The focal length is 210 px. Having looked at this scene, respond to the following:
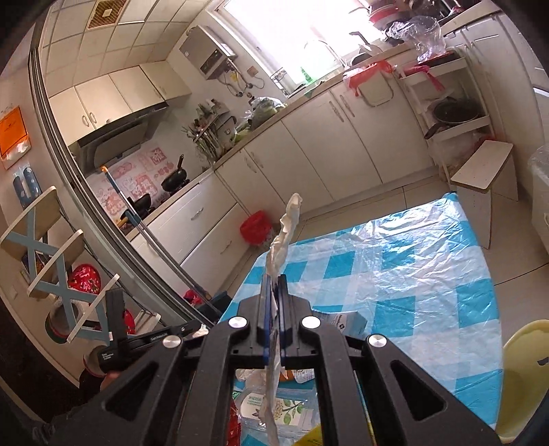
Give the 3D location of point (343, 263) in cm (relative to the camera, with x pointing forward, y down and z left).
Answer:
(35.0, 5.8, -11.9)

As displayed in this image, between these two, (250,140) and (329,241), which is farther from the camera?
(250,140)

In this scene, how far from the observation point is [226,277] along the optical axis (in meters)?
1.474

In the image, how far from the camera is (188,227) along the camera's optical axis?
135.7 centimetres

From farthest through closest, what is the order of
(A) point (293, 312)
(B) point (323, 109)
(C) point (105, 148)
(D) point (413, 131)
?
(C) point (105, 148), (B) point (323, 109), (D) point (413, 131), (A) point (293, 312)

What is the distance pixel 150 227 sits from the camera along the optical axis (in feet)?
3.781

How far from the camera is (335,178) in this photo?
1275 millimetres

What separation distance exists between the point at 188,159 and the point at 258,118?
3.675ft

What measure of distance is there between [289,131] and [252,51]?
1.023 m

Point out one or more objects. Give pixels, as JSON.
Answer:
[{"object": "white plastic bag", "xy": [287, 226]}]

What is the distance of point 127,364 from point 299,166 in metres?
1.337

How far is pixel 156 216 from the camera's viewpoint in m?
1.197

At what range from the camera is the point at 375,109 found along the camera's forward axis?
888 millimetres

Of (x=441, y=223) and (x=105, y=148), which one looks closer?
(x=441, y=223)

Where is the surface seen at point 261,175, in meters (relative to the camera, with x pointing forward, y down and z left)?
(1.489, -0.395, 0.096)

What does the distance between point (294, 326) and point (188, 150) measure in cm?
235.2

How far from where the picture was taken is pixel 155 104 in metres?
1.368

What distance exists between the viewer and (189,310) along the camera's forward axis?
2.412ft
